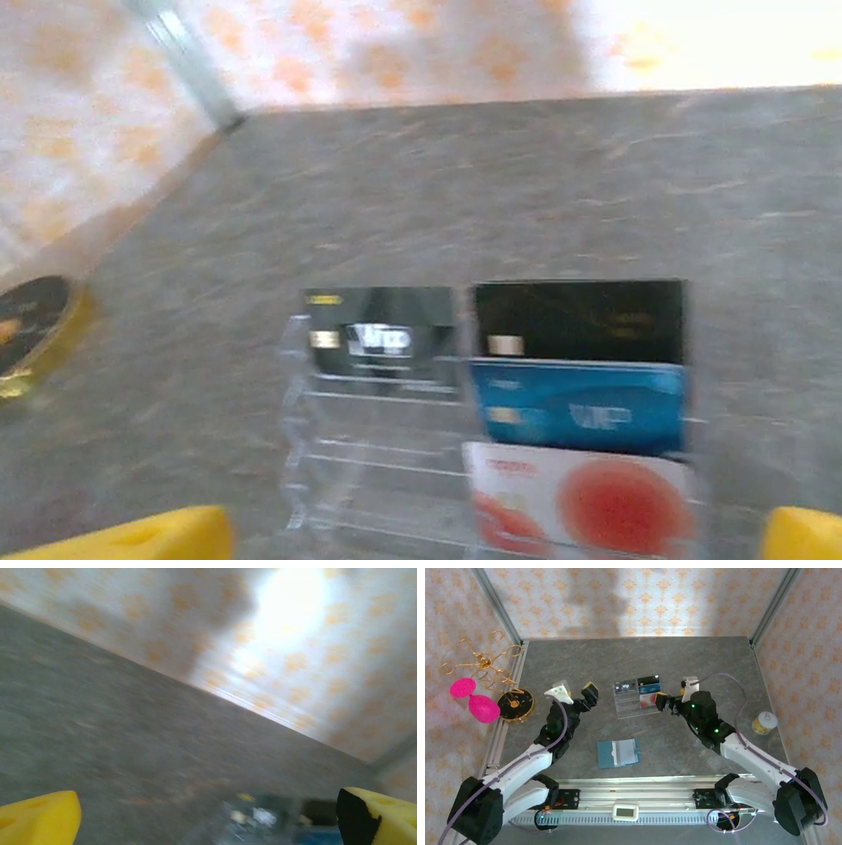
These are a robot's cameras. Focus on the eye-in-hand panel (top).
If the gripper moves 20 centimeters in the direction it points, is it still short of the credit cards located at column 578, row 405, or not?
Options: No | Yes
No

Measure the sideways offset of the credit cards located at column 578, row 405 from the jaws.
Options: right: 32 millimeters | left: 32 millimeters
right: 32 millimeters

